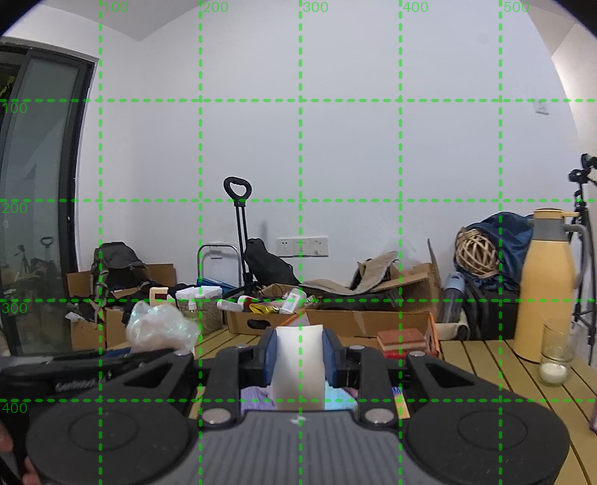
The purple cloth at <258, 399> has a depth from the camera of 368mm.
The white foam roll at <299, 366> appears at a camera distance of 127mm.
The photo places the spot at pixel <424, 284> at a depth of 762mm.
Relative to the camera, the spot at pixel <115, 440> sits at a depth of 40mm.
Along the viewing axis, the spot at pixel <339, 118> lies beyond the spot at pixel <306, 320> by 448mm.
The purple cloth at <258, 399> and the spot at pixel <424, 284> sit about 600mm from each other.
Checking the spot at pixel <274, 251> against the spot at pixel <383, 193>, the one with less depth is the spot at pixel <383, 193>.
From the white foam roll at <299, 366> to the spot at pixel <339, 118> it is 1275mm.
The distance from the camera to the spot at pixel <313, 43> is 1113mm.
